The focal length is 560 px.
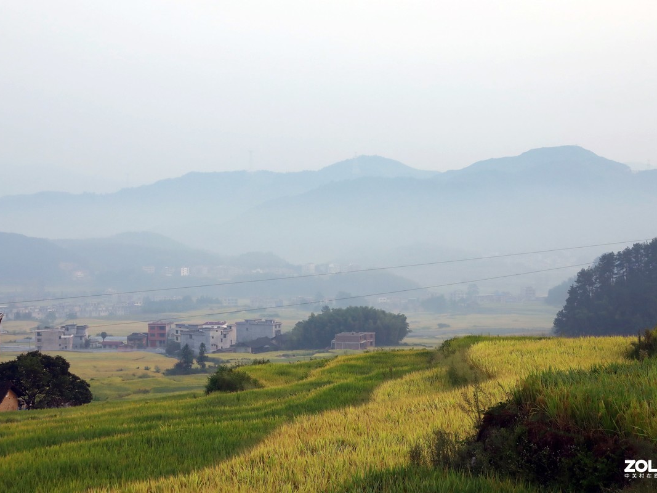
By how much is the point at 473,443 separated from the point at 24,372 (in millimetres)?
41819

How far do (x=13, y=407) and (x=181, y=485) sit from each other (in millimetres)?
40010

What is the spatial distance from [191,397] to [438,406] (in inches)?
587

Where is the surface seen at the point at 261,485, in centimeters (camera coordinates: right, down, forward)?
(-73, 261, 613)

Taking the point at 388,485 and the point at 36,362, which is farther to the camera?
the point at 36,362

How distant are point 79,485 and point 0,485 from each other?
4.35 feet

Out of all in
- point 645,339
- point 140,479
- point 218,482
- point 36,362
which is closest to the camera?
point 218,482

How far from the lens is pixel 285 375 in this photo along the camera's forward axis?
92.4 feet

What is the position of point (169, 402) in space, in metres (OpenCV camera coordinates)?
(-5.71, 5.62, 20.27)

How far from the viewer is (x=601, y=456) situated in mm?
5355

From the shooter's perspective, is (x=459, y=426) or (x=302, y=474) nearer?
(x=302, y=474)

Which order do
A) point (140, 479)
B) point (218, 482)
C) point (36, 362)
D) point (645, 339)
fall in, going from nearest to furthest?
point (218, 482)
point (140, 479)
point (645, 339)
point (36, 362)

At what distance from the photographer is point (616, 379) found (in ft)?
24.9

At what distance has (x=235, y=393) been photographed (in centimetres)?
2028

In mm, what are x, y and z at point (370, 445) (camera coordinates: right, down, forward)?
(594, 2773, 7782)

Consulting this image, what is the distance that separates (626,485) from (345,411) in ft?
22.7

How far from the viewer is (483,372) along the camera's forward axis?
14.2 metres

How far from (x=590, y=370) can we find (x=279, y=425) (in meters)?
5.95

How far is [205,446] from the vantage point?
980 centimetres

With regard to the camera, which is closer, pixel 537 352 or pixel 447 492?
pixel 447 492

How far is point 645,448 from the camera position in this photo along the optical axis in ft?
16.7

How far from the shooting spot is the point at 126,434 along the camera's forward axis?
11892mm

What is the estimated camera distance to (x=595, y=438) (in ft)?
18.1
